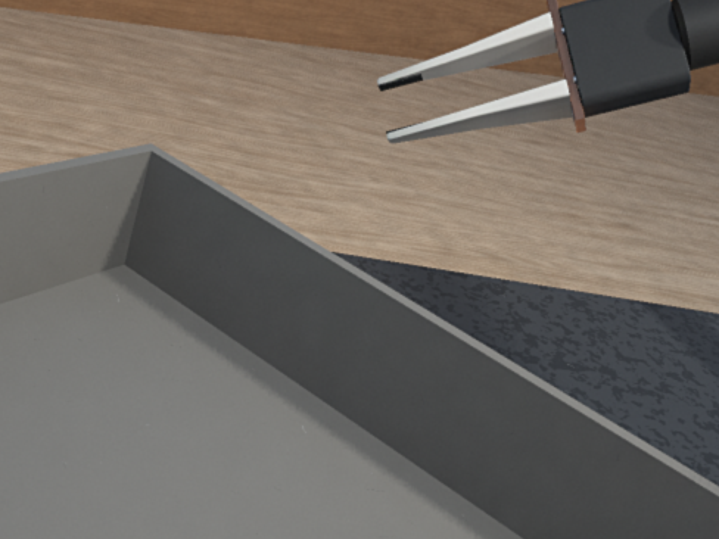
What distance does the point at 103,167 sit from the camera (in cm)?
52.4

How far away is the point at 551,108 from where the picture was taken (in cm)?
65.0

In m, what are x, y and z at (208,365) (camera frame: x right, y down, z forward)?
(-0.077, 0.049, 0.521)

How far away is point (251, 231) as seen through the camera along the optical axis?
1.727 ft

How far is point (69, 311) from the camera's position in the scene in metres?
0.523

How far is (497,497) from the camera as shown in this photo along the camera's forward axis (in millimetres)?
485

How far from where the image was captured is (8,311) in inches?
19.91

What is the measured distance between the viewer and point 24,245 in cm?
50.2

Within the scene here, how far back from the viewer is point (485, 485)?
1.597 ft

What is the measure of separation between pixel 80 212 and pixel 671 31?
363 millimetres

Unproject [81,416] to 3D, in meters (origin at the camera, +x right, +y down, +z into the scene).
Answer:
(-0.124, 0.066, 0.455)

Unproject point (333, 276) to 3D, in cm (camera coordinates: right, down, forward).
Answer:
(-1.3, 0.3, 50.5)

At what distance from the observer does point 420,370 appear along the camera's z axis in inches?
19.33
